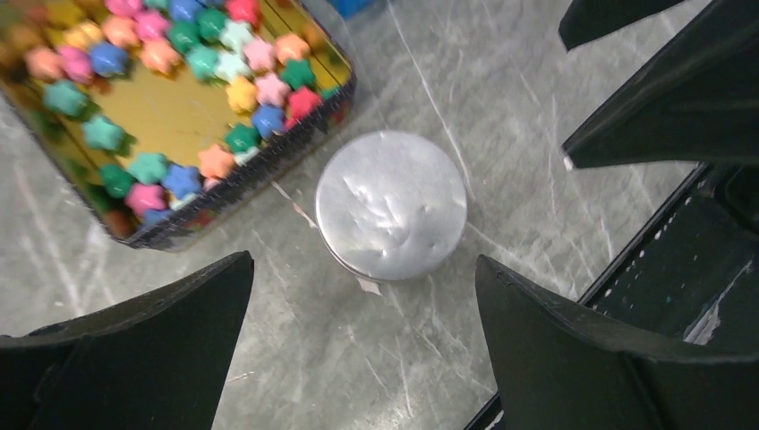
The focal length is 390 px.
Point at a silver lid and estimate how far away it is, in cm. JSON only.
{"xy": [391, 194], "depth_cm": 20.8}
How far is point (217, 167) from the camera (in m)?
0.252
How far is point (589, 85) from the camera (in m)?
0.306
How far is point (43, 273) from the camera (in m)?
0.252
